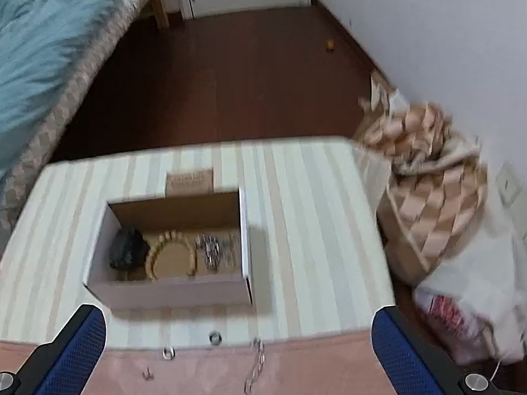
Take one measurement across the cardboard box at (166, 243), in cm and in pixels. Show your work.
Actual size ~ 13.5 cm
Opposite edges: (164, 197), (169, 307)
Size in pixels = sqrt((169 - 164)**2 + (307 - 197)**2) = 110 px
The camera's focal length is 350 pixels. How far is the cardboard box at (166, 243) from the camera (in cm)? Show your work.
Depth = focal length * actual size / size in pixels = 350 * 13.5 / 110 = 43.0 cm
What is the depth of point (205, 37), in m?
1.935
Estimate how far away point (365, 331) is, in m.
0.351
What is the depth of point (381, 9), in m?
1.163
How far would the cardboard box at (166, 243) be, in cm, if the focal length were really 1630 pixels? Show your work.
Depth = focal length * actual size / size in pixels = 1630 * 13.5 / 110 = 200.0 cm
